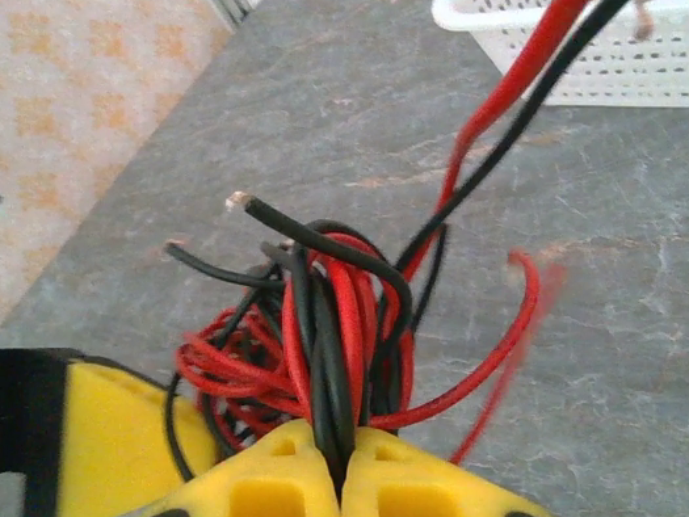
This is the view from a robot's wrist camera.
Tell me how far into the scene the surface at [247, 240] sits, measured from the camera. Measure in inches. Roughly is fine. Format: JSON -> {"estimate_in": 18}
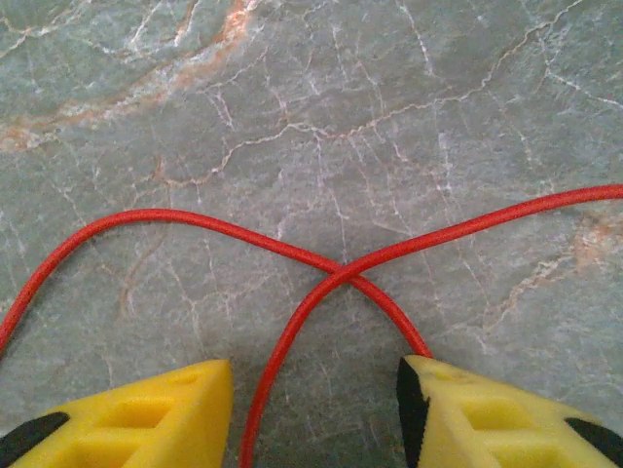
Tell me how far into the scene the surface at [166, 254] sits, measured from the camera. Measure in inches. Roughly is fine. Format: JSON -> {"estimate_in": 4}
